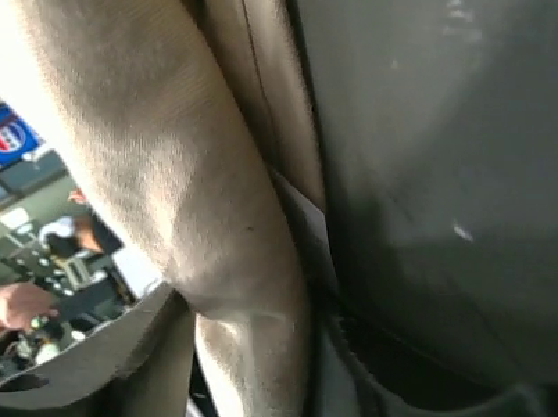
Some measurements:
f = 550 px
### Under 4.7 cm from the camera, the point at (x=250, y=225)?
no

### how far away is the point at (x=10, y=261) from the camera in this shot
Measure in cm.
Roughly 389.3 cm.

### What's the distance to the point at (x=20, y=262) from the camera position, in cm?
About 387.8 cm.

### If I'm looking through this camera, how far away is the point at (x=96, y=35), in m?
About 0.096 m from the camera.

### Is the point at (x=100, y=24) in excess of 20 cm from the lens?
no

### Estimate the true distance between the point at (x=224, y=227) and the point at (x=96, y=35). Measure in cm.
That's roughly 4.2 cm.

